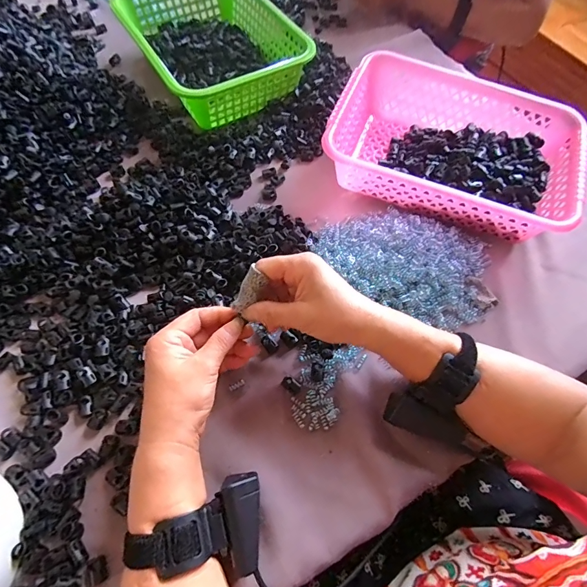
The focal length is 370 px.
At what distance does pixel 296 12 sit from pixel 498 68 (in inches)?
19.22

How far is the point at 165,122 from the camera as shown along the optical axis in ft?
1.87

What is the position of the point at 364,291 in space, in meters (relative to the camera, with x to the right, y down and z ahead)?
(0.082, -0.001, 0.412)

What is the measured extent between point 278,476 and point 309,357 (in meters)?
0.12

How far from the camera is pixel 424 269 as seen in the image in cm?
42.0

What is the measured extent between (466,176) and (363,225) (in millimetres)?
146

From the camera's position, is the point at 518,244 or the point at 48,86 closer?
the point at 518,244

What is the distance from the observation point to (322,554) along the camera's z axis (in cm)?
30.7

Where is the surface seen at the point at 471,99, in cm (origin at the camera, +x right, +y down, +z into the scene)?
(25.4, -27.2, 52.0)

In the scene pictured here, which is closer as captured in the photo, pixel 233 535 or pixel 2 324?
pixel 233 535

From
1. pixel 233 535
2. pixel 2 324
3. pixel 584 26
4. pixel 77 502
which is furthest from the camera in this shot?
pixel 584 26

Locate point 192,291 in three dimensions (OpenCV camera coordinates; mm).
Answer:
(-111, 0, 417)

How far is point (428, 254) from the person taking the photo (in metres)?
0.43

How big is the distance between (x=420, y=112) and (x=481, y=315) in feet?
1.07

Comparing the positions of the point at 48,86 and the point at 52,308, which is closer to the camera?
the point at 52,308

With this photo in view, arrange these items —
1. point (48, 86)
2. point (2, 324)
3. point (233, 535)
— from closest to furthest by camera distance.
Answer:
1. point (233, 535)
2. point (2, 324)
3. point (48, 86)

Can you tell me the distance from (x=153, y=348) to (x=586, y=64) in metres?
1.41

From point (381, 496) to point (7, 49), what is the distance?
74.0cm

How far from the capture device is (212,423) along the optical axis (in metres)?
0.36

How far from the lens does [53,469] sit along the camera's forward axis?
0.34 m

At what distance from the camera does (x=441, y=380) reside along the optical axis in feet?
1.04

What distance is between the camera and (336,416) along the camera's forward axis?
0.36 m

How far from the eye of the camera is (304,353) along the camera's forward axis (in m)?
0.40
